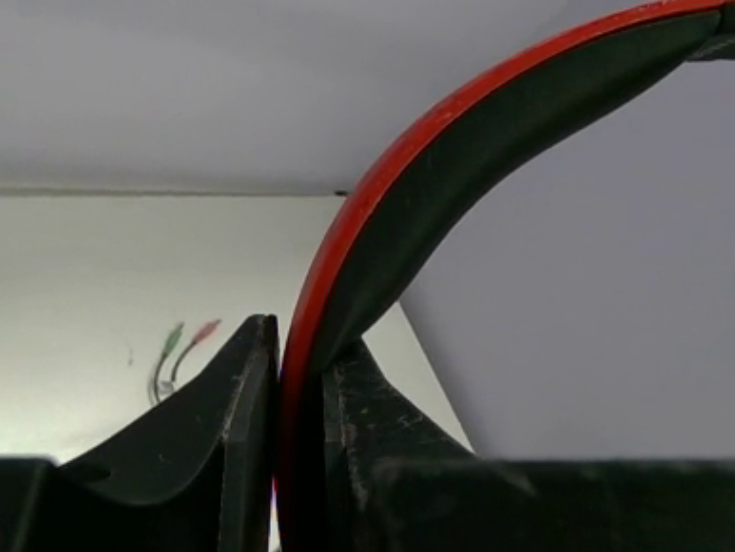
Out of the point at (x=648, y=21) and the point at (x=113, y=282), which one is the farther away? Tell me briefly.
Probably the point at (x=113, y=282).
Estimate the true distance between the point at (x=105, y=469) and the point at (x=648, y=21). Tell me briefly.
Around 10.7 centimeters.
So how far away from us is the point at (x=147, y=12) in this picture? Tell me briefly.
Close to 59.7 centimeters.
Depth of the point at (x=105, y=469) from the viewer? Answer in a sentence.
The point at (x=105, y=469) sits about 7.2 centimeters away.
